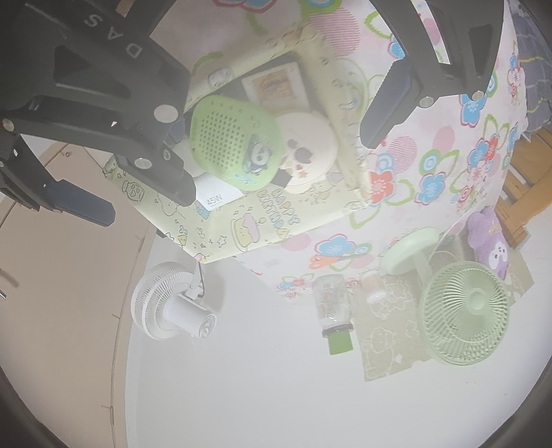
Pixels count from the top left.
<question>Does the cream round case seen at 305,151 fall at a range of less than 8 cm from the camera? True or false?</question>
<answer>False.</answer>
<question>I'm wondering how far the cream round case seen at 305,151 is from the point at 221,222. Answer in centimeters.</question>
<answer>13.1 cm.</answer>
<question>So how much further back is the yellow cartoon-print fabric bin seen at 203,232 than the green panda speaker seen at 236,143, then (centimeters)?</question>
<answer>7.9 cm.</answer>
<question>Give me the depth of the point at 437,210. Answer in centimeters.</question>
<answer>34.5 cm.</answer>
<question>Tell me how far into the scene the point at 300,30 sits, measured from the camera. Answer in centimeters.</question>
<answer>8.4 cm.</answer>
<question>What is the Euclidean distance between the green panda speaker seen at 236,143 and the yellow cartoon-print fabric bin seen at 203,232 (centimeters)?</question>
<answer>12.4 cm.</answer>
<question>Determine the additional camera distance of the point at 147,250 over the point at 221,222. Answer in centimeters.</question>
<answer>86.9 cm.</answer>
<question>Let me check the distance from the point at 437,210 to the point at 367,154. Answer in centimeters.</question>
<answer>24.7 cm.</answer>
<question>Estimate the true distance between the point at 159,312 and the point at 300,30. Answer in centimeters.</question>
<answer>71.5 cm.</answer>
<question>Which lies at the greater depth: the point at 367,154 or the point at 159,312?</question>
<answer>The point at 159,312.</answer>
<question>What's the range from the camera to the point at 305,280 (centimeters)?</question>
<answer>47.6 cm.</answer>
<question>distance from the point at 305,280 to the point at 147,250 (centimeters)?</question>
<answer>106.7 cm.</answer>
